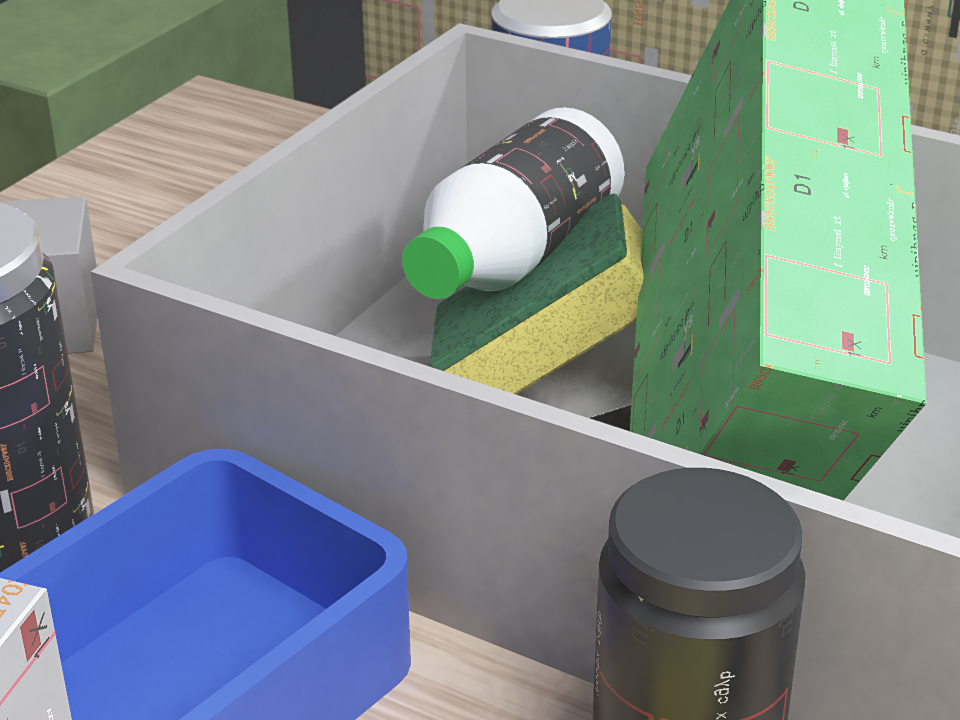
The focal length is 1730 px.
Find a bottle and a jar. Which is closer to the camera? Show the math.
Bottle: pixel (513, 204), depth ≈ 78.7 cm
Jar: pixel (698, 600), depth ≈ 54.6 cm
Depths: 54.6 < 78.7
Closer to the camera: jar
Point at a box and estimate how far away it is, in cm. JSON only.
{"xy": [785, 248], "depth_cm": 61.2}
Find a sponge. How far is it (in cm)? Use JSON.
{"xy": [546, 306], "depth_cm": 78.9}
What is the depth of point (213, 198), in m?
0.773
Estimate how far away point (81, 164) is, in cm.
106.2
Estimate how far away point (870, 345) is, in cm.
59.6
